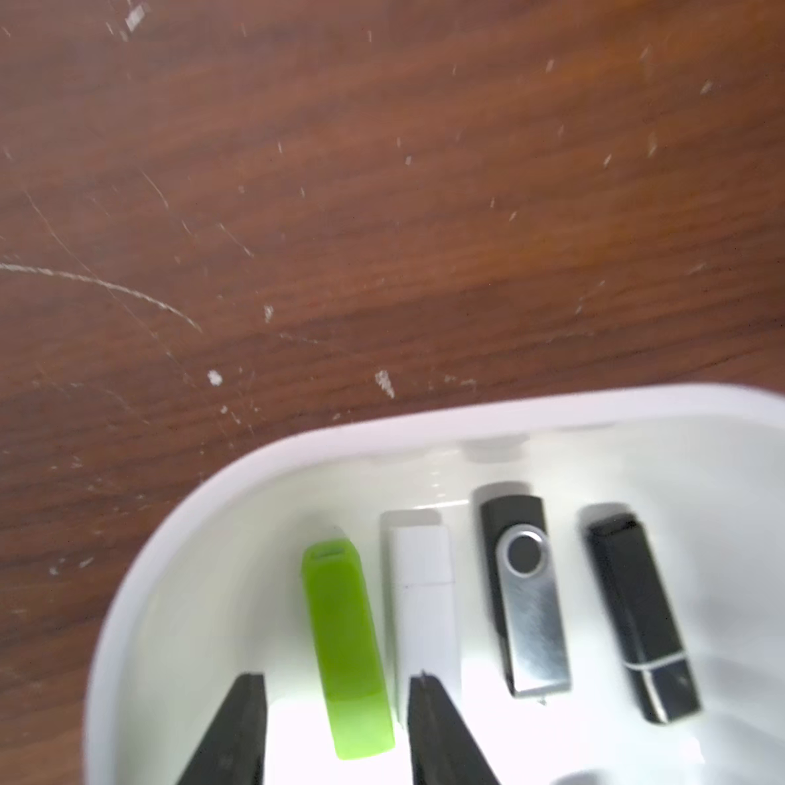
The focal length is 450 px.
**To pick up the green usb flash drive at (346, 644), how wide is it across (cm)?**
1.7 cm

